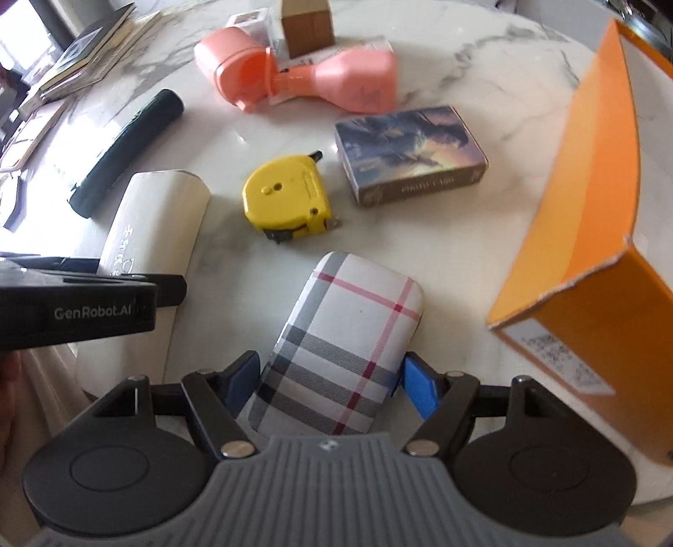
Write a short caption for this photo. Robot gripper reaching for a plaid case
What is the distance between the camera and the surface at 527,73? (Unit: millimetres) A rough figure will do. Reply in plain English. I'd say 218 millimetres.
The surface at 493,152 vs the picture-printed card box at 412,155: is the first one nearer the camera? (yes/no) no
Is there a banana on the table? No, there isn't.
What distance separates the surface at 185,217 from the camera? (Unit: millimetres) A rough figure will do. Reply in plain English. 167 millimetres or so.
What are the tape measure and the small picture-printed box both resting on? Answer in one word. Table
